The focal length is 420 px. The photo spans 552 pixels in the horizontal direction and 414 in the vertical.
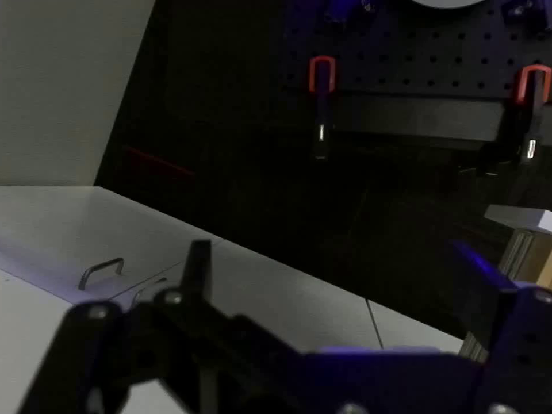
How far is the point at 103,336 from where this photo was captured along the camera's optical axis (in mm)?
96

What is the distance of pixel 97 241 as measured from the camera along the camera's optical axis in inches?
30.58

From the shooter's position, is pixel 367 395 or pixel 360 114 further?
pixel 360 114

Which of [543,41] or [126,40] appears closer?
[543,41]

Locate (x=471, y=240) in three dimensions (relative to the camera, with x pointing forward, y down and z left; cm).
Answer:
(122.8, 9.4, -54.5)

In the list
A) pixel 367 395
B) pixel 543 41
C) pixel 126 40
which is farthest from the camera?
pixel 126 40

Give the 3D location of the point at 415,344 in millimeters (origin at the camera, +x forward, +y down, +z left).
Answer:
(925, 293, -295)

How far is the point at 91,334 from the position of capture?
0.10 meters

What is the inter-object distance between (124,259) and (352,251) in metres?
0.73

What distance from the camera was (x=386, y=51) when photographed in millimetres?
491

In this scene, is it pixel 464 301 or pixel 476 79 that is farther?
pixel 476 79

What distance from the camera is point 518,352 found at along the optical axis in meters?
0.09

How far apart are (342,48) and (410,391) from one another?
0.47 m

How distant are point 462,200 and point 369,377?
4.080ft

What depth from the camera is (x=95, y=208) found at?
3.418 ft

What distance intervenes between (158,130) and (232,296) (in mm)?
753

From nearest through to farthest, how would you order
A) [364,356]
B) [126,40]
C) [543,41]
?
[364,356] → [543,41] → [126,40]

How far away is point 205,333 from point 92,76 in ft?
3.91

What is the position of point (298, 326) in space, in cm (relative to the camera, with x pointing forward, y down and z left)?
(74.0, 20.9, -3.7)

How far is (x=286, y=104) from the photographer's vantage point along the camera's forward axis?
0.52 meters

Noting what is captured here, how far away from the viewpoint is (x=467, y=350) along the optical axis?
22.55 inches

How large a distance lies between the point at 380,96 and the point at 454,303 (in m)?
0.38

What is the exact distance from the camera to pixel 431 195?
123.6 cm
